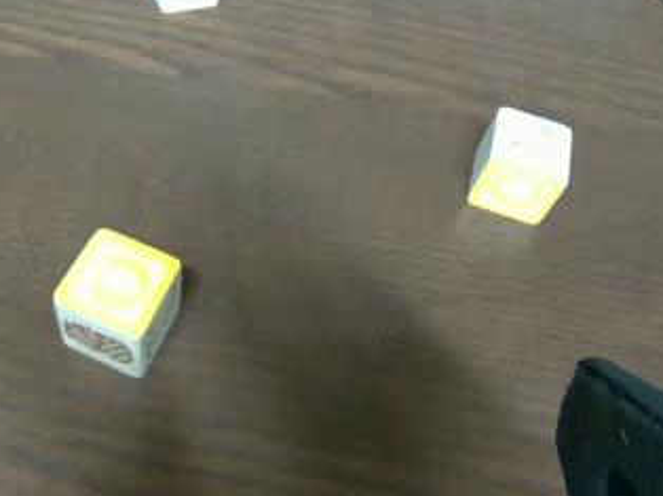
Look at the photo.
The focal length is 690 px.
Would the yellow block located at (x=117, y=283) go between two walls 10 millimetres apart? nope
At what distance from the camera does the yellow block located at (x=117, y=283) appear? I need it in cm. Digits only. 20.7
